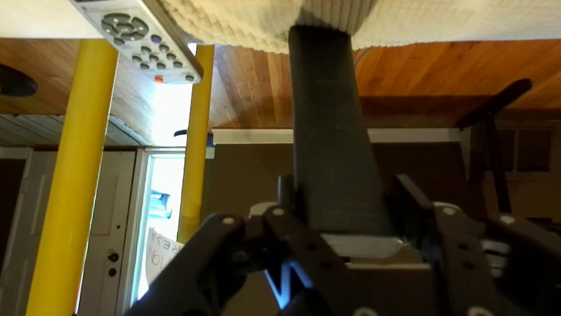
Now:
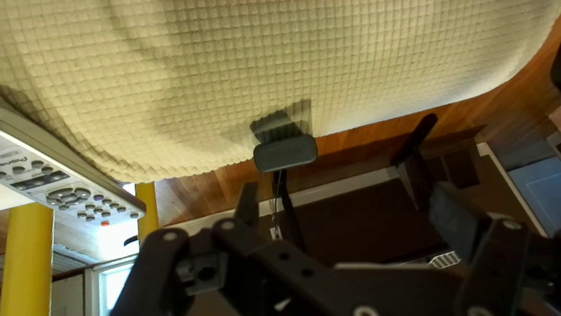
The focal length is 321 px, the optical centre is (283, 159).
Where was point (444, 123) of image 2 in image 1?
[536, 94]
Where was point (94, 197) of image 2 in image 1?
[152, 37]
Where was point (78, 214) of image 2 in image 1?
[132, 56]
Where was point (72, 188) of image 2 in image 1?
[130, 16]
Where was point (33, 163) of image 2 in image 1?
out of view
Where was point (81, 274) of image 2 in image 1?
[134, 152]
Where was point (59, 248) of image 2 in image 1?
[118, 122]
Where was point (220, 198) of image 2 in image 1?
[270, 114]
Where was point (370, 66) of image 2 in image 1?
out of view
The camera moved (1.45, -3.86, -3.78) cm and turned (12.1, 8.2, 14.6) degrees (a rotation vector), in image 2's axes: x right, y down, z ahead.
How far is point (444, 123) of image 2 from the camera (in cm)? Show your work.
Match in image 1: (536, 94)
Lens distortion: small
With the camera's turn undone = (536, 94) rotated by (-12.1, -8.2, -14.6) degrees = (449, 116)
Parallax in y = 116 - 123 = -7 px, too small to triangulate
Depth ≈ 212.8 cm
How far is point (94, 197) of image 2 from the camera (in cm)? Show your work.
Match in image 1: (152, 37)
Lens distortion: small
With the camera's turn undone = (152, 37) rotated by (-12.1, -8.2, -14.6) degrees = (83, 146)
Parallax in y = 146 - 197 = -51 px
Pixels from centre = 146 - 159 = -13 px
Depth = (focal length · move down - pixels from centre · move ahead) / parallax = (321 · (-3.86) - (-13) · (-3.78)) / (-51) = (-1239.06 - 49.14) / (-51) = -1288.2 / (-51) = 25.3 cm
